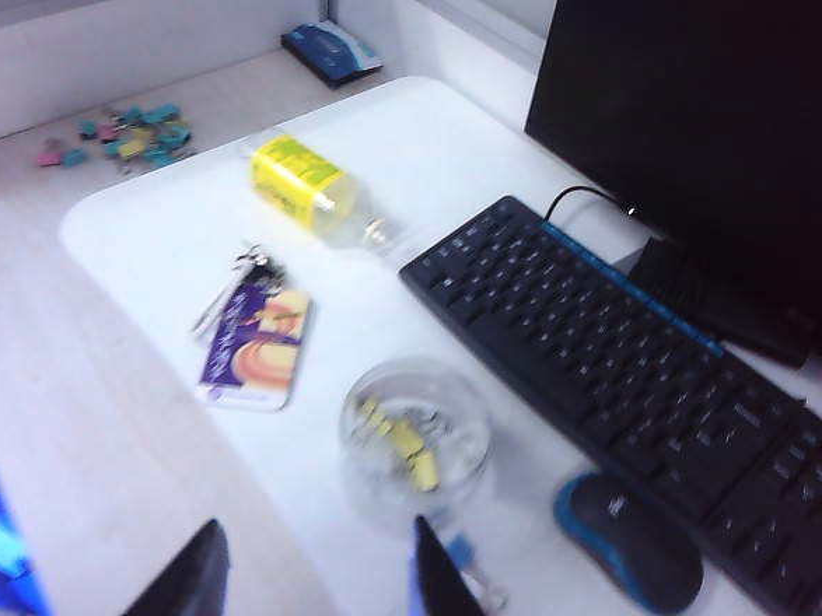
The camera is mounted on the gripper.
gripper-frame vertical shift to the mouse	Down by 0.26 meters
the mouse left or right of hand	Right
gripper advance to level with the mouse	0.19 meters
